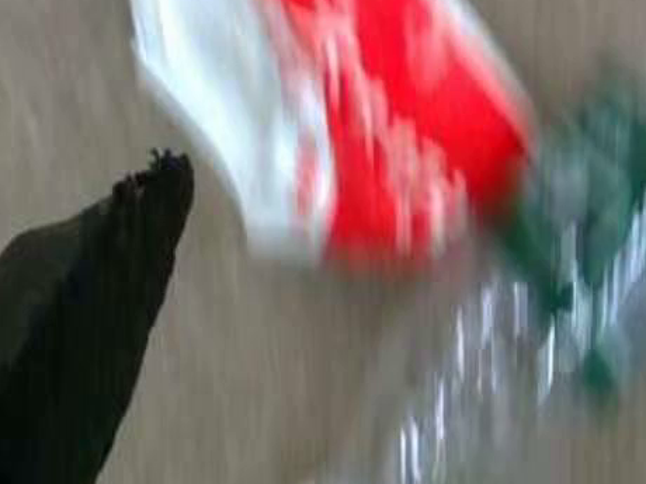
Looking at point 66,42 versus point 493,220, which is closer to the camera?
point 493,220

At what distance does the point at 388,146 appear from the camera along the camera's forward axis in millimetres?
224

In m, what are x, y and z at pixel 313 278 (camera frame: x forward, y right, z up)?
(0.252, -0.002, -0.010)

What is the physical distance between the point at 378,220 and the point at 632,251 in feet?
0.258

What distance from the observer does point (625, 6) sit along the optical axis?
24.5 cm

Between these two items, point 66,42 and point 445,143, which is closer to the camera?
point 445,143

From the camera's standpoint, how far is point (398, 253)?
221 mm

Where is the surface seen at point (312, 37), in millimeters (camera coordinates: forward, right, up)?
(230, -3, 52)

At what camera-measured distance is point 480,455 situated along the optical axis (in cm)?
23.0

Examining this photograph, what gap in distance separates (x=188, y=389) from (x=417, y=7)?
0.130 metres

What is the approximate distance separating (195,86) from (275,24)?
0.039m

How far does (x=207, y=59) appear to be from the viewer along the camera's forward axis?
22.8 cm

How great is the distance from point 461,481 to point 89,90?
0.175 m

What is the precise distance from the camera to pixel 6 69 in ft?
0.908

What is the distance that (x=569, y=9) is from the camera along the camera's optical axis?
0.248 metres

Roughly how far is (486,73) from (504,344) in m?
0.076

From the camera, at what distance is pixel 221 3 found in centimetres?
21.5

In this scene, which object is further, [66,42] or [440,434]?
[66,42]

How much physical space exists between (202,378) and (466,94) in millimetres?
120

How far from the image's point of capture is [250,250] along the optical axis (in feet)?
0.840

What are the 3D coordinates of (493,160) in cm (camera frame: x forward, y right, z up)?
(22.9, 5.9, 2.1)
